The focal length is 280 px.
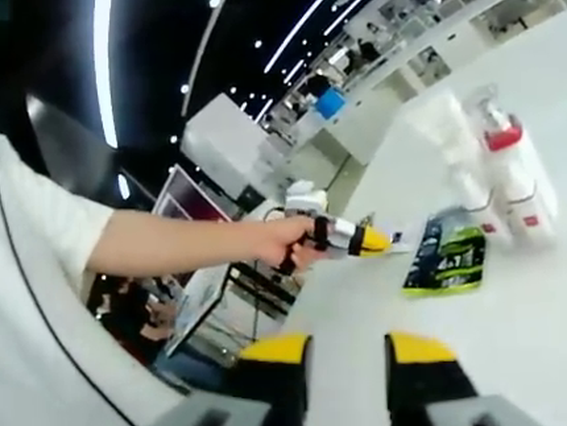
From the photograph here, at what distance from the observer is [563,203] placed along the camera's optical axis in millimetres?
183

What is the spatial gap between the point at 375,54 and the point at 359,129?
2.866 metres

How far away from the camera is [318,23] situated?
467.9cm

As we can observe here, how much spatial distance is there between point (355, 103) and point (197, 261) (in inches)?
104.38

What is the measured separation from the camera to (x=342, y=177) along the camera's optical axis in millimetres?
3772

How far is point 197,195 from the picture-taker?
0.716 meters

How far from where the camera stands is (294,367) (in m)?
0.086

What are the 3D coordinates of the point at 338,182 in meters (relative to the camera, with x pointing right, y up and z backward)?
(0.746, 0.419, -3.724)

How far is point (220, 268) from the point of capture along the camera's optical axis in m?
0.616

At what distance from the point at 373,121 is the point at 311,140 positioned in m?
1.326

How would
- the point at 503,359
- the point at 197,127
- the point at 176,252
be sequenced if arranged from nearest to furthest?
the point at 503,359
the point at 176,252
the point at 197,127

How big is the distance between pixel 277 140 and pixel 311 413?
4.092 meters

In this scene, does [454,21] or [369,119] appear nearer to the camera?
[454,21]

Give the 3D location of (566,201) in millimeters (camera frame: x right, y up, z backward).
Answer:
(301, 13, -180)

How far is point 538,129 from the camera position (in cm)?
27.1

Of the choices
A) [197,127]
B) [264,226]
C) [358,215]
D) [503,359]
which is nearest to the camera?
[503,359]

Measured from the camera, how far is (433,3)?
3066mm

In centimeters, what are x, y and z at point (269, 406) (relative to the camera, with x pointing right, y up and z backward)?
(-0.7, -5.3, -6.3)

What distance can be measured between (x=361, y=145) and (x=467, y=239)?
113.07 inches

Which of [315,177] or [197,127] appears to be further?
[197,127]

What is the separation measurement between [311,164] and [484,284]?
377.3 centimetres

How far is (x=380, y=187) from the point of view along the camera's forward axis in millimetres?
645

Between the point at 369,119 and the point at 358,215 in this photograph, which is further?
the point at 369,119
